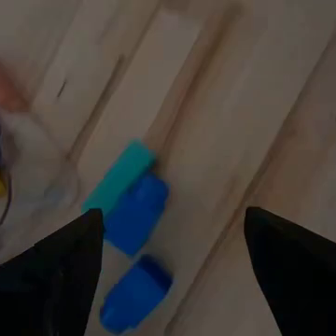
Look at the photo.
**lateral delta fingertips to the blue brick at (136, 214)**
left 0.021 meters

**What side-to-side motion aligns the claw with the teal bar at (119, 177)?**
left 0.036 meters

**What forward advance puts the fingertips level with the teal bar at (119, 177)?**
0.130 meters

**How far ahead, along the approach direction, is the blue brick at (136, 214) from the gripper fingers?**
0.104 meters

